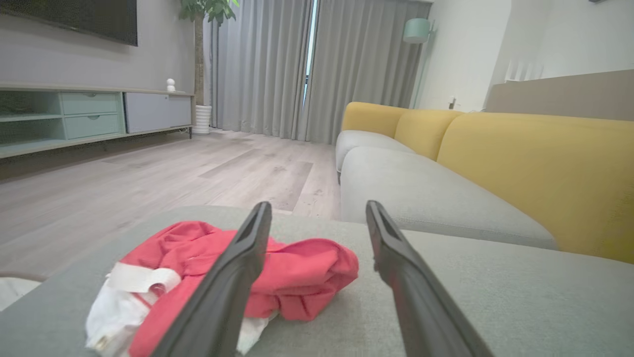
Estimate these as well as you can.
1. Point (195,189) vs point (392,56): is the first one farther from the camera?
no
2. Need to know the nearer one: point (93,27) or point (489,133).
point (489,133)
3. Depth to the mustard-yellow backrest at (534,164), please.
roughly 0.832 meters
